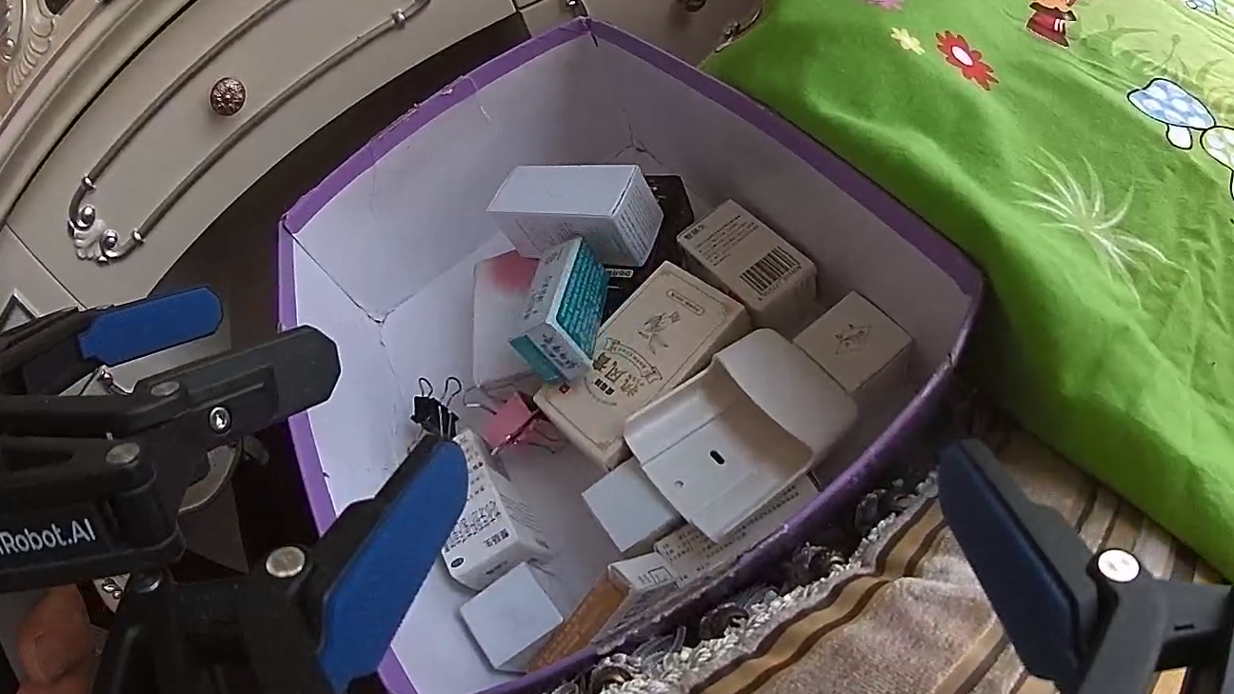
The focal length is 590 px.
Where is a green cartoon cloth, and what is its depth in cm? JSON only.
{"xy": [1179, 118], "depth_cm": 21.1}
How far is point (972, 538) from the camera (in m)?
0.086
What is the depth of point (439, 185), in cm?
36.0
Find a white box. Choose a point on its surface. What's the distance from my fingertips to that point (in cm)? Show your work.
Where the fingertips would meet: pixel (709, 431), depth: about 12.9 cm
White box: pixel (544, 204), depth: about 29.3 cm
Ahead = object depth - fingertip depth = 29.3 - 12.9 = 16.4 cm
Right of the fingertips: about -8.3 cm
Down from the fingertips: about -7.0 cm
Total distance = sqrt(ahead^2 + right^2 + down^2) = sqrt(16.4^2 + (-8.3)^2 + (-7.0)^2) = 19.7 cm
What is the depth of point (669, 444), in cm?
24.0
